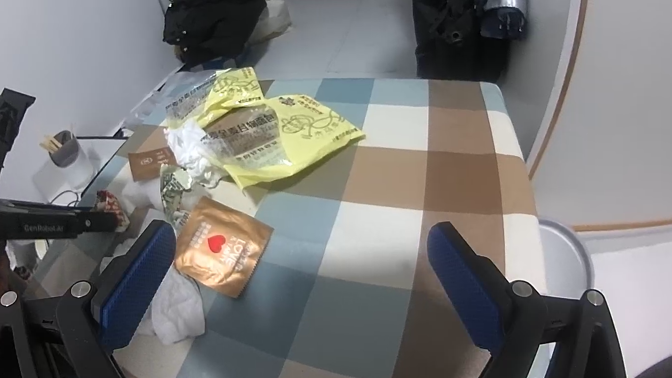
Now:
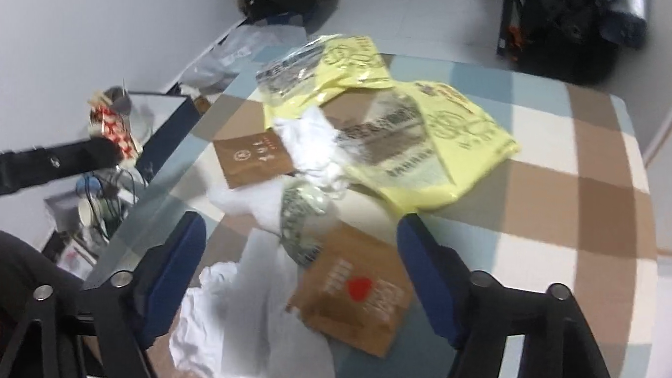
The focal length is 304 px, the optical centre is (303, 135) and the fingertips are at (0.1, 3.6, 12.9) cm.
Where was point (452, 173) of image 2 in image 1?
[290, 155]
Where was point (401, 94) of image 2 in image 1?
[266, 107]
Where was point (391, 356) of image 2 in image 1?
[243, 297]
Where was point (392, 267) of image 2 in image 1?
[244, 229]
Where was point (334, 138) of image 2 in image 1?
[202, 138]
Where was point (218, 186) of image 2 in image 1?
[129, 184]
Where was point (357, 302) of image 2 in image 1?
[215, 254]
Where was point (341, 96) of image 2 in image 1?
[226, 115]
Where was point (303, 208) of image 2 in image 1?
[175, 185]
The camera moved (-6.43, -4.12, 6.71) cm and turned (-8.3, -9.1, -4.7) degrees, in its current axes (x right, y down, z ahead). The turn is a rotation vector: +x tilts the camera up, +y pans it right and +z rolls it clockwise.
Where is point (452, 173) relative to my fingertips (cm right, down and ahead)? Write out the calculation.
Match in image 1: (290, 155)
Lens distortion: too large to triangulate
Depth by eye: about 17.1 cm
Right of the camera: about 9.3 cm
Down from the camera: about 2.4 cm
Offset = (right, down, depth) - fingertips = (9.3, 2.4, 17.1) - (0.1, 3.6, 12.9) = (9.2, -1.2, 4.2) cm
Between the fingers? no
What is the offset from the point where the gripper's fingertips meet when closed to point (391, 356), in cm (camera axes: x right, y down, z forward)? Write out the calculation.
Match in image 1: (243, 297)
Lens distortion: too large to triangulate
Depth by eye: about 12.8 cm
Right of the camera: about 4.8 cm
Down from the camera: about 12.1 cm
Offset = (right, down, depth) - fingertips = (4.8, 12.1, 12.8) - (0.1, 3.6, 12.9) = (4.7, 8.5, -0.1) cm
Between the fingers? no
